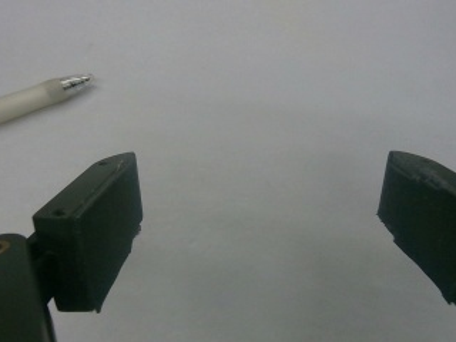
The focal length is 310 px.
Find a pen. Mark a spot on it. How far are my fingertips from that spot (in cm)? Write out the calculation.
Where the fingertips would meet: at (263, 188), depth ~ 11.2 cm
Pen: at (7, 107), depth ~ 15.2 cm
Ahead = object depth - fingertip depth = 15.2 - 11.2 = 4.0 cm
Right of the fingertips ~ -12.3 cm
Down from the fingertips ~ -3.8 cm
Straight-line distance = sqrt(ahead**2 + right**2 + down**2) = sqrt(4.0**2 + (-12.3)**2 + (-3.8)**2) = 13.5 cm
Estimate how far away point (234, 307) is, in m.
0.12
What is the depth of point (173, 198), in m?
0.14
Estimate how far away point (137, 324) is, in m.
0.11
